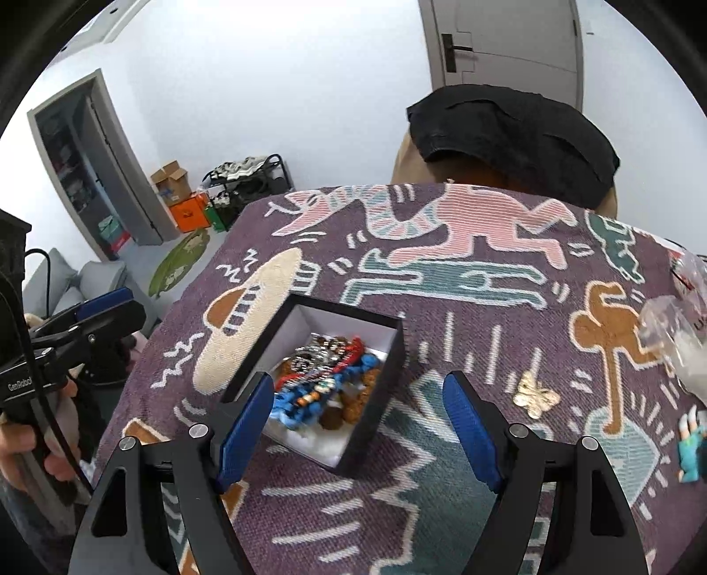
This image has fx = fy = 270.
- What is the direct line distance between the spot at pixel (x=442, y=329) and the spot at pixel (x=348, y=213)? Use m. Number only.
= 0.240
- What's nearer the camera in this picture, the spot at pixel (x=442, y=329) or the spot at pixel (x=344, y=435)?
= spot at pixel (x=344, y=435)
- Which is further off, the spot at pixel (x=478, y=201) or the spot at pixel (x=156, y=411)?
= spot at pixel (x=478, y=201)
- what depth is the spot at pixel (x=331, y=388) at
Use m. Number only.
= 0.171
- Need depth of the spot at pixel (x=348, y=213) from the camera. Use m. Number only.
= 0.397
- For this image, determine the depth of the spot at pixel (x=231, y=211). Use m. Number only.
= 1.847
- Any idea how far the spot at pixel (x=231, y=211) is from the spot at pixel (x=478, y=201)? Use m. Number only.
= 1.983
